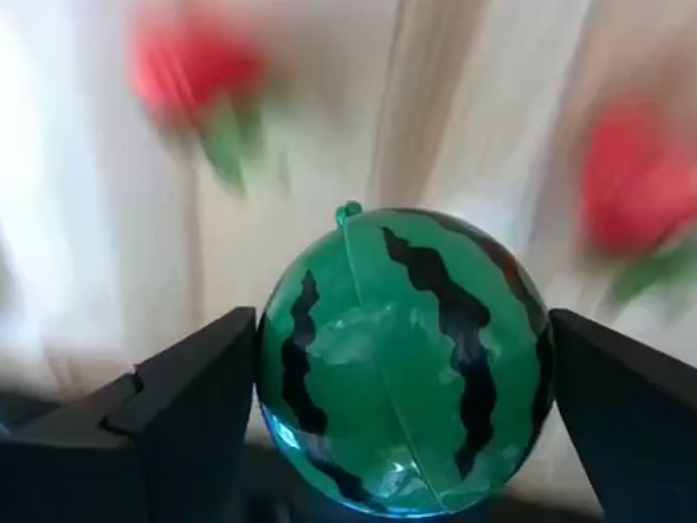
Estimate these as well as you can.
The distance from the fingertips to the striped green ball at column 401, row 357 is 28 mm.
